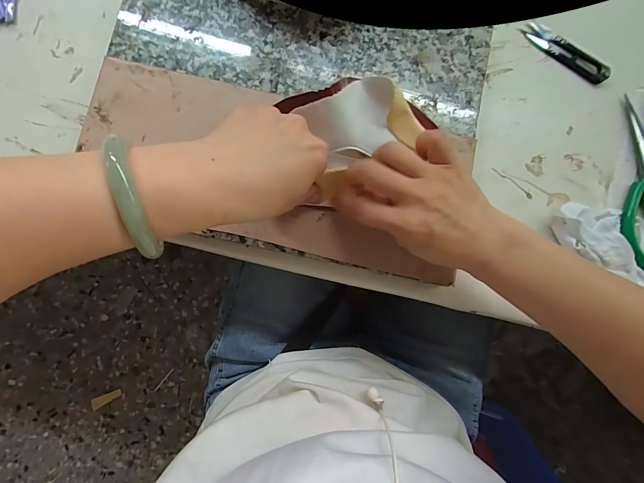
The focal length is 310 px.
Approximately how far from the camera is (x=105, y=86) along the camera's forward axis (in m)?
0.307

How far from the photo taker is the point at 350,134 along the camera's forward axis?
0.873ft

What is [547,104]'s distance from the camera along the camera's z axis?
34.0 cm

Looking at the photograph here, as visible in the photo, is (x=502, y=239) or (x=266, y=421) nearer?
(x=502, y=239)

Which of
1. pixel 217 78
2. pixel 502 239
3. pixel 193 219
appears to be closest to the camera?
pixel 193 219

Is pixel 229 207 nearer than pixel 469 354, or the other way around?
pixel 229 207

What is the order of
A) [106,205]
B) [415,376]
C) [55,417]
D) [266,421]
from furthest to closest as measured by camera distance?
[55,417] > [415,376] > [266,421] > [106,205]

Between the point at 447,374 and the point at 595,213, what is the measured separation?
243mm

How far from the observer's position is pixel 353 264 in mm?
293

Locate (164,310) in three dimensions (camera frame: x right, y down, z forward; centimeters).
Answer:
(-50.6, 22.3, 99.9)

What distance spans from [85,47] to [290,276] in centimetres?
34.5

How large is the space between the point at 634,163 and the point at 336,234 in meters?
0.328

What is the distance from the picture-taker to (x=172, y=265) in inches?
39.76

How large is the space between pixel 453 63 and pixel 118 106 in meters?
0.338

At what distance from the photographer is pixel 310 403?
0.987 ft

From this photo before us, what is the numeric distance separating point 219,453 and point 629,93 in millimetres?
542

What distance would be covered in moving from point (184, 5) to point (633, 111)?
49.5 cm

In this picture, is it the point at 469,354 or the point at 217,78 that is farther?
the point at 469,354

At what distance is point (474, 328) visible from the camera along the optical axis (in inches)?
15.73

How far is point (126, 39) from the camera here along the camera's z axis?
12.33 inches

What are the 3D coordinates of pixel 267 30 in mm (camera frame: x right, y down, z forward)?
(-55, -215, 317)

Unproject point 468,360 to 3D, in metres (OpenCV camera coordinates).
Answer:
(0.189, 0.153, 0.400)

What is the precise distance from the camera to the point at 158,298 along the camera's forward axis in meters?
1.001
